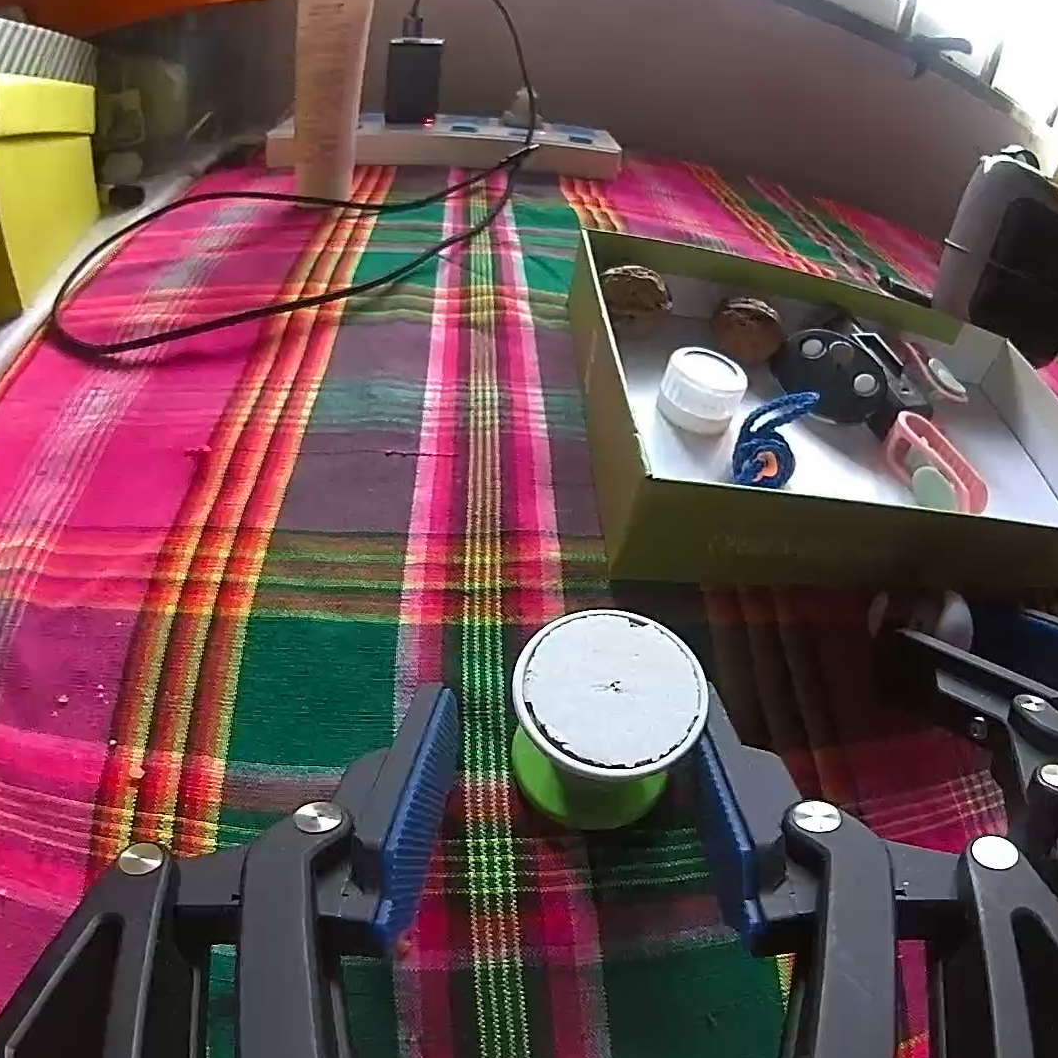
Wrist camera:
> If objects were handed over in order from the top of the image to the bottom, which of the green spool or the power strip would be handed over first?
the power strip
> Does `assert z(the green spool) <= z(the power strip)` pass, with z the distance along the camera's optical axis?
yes
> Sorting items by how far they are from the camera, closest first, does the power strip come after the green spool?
yes
